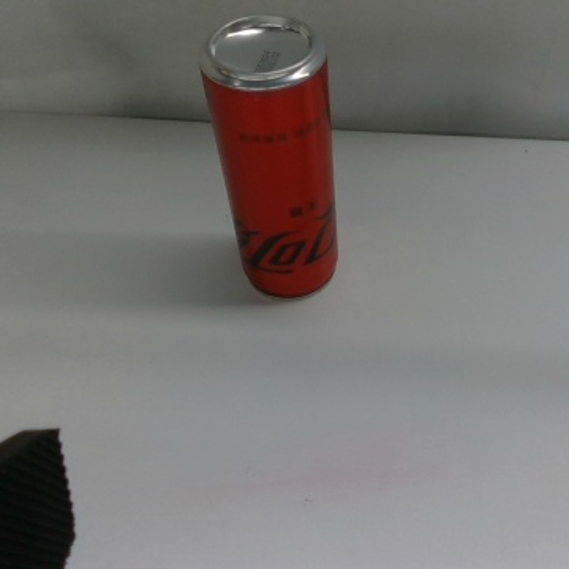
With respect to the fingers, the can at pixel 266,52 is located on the left.
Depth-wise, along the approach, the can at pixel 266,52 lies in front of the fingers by 9.3 inches.
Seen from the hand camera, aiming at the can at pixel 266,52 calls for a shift up.
